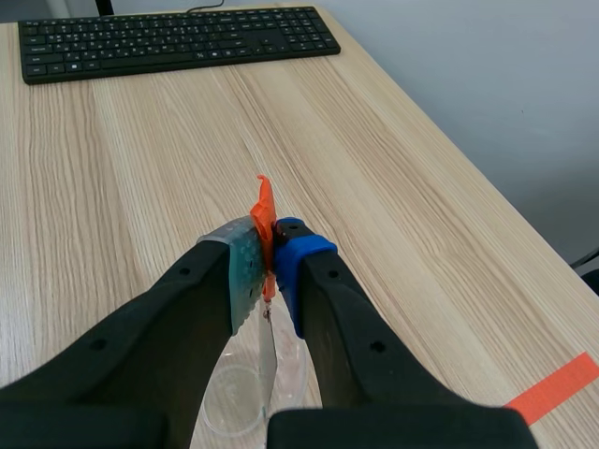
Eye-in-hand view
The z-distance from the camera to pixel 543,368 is 31.0cm.
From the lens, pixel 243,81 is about 48.2cm away.
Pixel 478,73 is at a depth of 64.6cm.
